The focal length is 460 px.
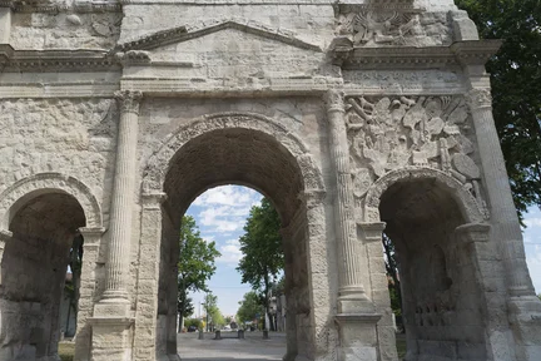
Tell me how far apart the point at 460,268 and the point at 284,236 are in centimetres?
496

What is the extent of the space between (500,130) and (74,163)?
13.7 meters

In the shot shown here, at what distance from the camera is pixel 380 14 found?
12.4 metres

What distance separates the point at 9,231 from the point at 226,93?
5.96 metres

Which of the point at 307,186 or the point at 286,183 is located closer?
the point at 307,186

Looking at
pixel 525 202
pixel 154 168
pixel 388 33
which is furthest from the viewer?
pixel 525 202

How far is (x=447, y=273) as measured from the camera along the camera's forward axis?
12046mm

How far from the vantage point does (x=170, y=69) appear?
36.4 ft

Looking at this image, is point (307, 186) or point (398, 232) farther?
point (398, 232)

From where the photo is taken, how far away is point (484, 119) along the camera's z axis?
1134 centimetres

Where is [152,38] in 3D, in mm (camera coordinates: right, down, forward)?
(-2991, -3596, 11143)

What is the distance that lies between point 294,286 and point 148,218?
17.6 feet

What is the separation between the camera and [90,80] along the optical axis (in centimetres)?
1109

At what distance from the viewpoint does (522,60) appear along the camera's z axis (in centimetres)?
1530

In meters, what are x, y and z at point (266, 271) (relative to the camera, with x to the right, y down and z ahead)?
(-0.47, 8.12, 41.76)

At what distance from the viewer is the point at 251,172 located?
45.7 ft

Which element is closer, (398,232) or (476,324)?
(476,324)

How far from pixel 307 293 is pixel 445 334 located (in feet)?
12.0

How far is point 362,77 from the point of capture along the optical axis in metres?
11.7

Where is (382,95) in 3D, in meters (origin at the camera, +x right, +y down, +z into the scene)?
(2.79, -2.14, 11.65)

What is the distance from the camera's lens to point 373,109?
1149cm

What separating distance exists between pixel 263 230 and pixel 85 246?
23798 mm

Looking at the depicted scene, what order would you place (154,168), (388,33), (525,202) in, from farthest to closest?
(525,202), (388,33), (154,168)
